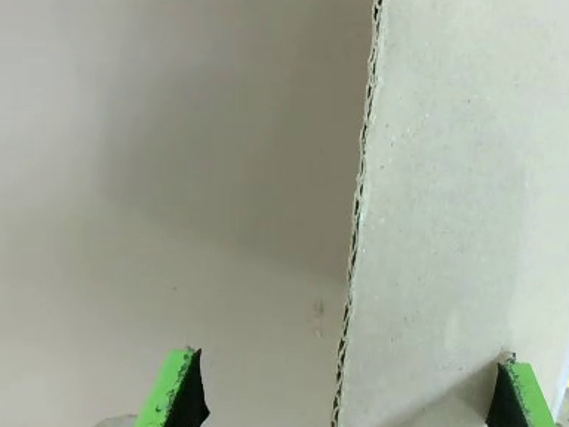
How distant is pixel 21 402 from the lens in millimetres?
246

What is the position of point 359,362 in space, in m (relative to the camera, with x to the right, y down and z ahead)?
(0.017, 0.034, 0.119)

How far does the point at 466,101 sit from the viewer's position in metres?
0.120

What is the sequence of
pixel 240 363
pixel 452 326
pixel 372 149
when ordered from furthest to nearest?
pixel 240 363, pixel 452 326, pixel 372 149

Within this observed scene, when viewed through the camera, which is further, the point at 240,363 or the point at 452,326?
the point at 240,363

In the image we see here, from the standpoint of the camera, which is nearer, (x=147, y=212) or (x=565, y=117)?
(x=565, y=117)

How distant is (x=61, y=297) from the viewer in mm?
241

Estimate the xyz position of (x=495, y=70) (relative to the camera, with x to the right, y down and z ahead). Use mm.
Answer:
(52, -36, 123)

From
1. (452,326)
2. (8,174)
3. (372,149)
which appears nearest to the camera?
(372,149)

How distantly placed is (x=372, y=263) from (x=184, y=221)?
148 millimetres

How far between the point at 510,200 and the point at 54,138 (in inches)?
7.49

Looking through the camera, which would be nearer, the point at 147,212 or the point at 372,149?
the point at 372,149

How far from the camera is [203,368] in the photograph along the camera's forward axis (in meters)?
0.266

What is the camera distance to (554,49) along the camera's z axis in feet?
0.436

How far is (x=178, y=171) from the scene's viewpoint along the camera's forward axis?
0.797 feet

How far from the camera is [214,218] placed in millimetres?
251

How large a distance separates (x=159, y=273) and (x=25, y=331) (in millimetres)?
75

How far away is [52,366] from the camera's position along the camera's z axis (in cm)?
24.7

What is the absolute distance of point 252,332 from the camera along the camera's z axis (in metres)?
0.268

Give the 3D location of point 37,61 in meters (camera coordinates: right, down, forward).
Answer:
(-0.110, -0.068, 0.217)

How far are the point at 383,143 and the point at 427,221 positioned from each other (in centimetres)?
2.3
